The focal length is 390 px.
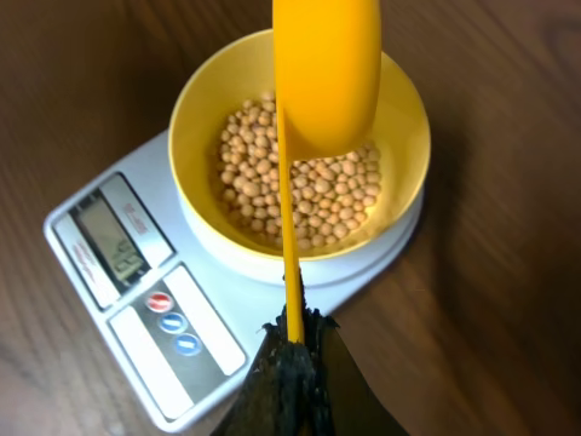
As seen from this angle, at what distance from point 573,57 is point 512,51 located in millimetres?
44

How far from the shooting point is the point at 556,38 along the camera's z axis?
0.956 feet

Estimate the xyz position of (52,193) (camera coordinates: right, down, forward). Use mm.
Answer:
(-161, -17, 264)

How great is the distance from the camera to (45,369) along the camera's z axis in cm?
23.0

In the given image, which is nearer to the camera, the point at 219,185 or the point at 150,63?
the point at 219,185

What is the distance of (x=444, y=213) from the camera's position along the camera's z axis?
0.252m

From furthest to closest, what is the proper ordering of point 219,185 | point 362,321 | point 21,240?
point 21,240
point 362,321
point 219,185

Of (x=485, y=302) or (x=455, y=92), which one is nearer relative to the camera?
(x=485, y=302)

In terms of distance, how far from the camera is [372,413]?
57 mm

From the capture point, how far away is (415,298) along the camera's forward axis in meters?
0.236

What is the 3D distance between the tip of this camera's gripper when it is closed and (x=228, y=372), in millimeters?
126

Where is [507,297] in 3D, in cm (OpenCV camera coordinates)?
(13.0, 4.8, 23.5)

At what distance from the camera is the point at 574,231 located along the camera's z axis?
0.808ft

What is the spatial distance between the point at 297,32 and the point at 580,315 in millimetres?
235

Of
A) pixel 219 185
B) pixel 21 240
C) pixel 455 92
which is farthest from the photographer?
pixel 455 92

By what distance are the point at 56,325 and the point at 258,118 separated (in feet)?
0.573

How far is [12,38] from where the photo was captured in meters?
0.305

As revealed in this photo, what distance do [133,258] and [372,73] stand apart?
0.172m

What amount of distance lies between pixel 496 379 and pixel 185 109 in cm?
22.3

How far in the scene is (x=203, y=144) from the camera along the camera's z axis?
201 millimetres

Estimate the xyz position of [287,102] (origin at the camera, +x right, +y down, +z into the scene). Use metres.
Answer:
(-0.001, -0.037, 0.124)

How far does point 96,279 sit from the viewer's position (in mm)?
229

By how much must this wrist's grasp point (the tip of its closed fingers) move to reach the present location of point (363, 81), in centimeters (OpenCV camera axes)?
(2.3, -7.7, 2.7)

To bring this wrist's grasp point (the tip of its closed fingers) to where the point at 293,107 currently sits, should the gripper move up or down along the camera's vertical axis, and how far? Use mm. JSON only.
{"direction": "up", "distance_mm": 69}

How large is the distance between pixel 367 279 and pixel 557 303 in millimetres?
119

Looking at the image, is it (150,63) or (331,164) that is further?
(150,63)

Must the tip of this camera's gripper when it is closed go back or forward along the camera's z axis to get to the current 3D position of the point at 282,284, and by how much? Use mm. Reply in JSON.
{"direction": "forward", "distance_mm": 117}
